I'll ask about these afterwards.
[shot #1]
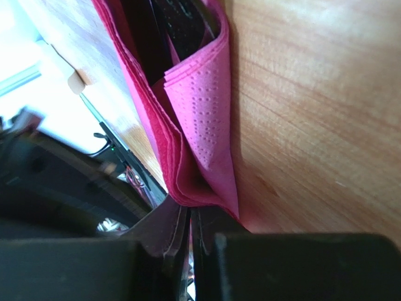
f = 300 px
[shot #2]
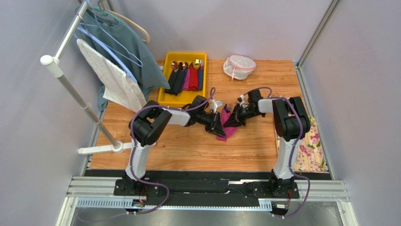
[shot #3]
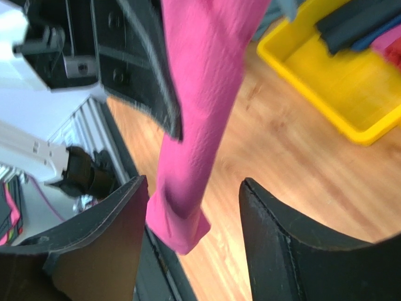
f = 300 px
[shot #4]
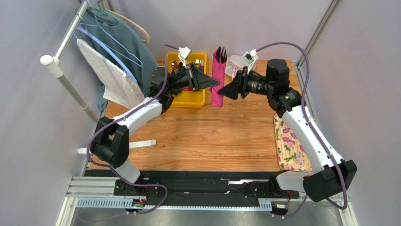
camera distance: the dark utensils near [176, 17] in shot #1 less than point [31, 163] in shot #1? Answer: yes
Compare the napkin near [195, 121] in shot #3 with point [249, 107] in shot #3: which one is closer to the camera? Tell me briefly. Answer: The napkin near [195, 121] in shot #3, I think.
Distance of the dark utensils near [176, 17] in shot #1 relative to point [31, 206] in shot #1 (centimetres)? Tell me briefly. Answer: About 12.6 cm, straight-line.
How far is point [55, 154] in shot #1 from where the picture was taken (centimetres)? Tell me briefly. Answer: Maybe 14.6 cm.
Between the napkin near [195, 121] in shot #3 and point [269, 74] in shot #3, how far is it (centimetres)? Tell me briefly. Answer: Looks like 46.7 cm.
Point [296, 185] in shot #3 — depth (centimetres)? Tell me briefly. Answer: Somewhere near 45.6 cm.
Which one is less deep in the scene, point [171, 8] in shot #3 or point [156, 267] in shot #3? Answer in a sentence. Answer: Pretty sure it's point [171, 8] in shot #3.
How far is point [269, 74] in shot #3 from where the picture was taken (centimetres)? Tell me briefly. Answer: Roughly 55.6 cm from the viewpoint.
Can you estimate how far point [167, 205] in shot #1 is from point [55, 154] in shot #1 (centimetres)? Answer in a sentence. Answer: It's about 7.5 cm.
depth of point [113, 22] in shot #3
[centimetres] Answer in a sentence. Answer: Point [113, 22] in shot #3 sits about 16.0 cm away.
